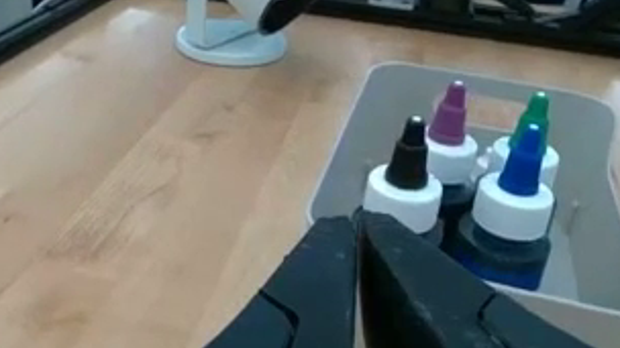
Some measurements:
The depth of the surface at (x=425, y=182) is 24.5 centimeters.
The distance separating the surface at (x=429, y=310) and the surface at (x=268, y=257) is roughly 28.8 centimeters.
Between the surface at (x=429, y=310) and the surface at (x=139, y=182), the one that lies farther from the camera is the surface at (x=139, y=182).
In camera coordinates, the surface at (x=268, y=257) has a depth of 35.8 centimeters.
